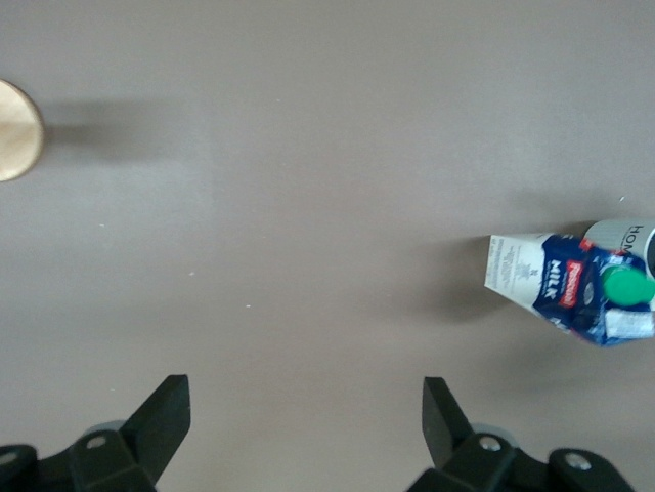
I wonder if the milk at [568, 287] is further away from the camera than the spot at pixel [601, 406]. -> no
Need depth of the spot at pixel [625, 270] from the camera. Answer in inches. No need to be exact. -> Looks like 14 in.
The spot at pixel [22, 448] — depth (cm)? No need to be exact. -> Somewhere near 11 cm.
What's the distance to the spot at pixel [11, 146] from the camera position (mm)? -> Around 482 mm.
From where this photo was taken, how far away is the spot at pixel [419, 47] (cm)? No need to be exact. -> Depth: 49 cm.
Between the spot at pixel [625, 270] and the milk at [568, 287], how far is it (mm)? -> Estimated: 52 mm.
